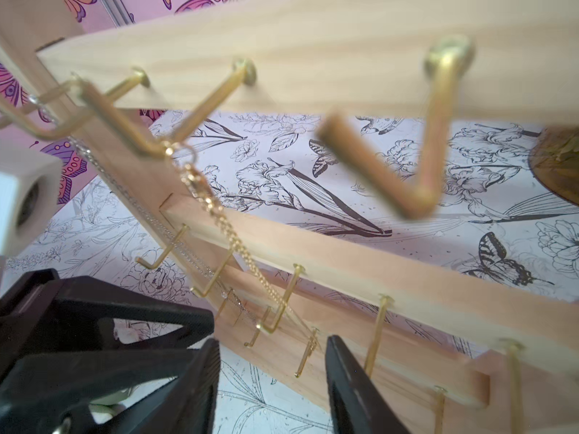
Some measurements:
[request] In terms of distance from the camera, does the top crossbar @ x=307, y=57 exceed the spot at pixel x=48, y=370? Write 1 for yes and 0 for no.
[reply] 0
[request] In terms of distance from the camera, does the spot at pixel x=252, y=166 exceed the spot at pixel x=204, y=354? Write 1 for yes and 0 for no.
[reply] 1
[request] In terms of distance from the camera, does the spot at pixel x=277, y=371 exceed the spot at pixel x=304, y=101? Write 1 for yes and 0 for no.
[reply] 1
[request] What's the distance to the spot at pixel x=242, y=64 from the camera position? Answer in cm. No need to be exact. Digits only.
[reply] 7
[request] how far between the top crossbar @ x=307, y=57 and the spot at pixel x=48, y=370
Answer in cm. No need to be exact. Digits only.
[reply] 13
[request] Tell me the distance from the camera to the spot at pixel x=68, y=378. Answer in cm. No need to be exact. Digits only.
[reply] 9
